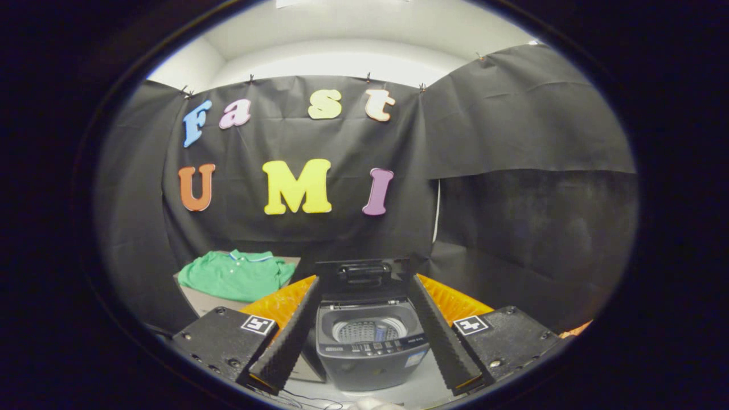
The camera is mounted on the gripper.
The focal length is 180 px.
please estimate depth for the point at <469, 285>
a) 0.766m
b) 1.499m
-> a
please estimate depth for the point at <496, 301>
a) 0.583m
b) 1.105m
-> a
please estimate depth for the point at <246, 285>
a) 0.333m
b) 0.694m
-> a
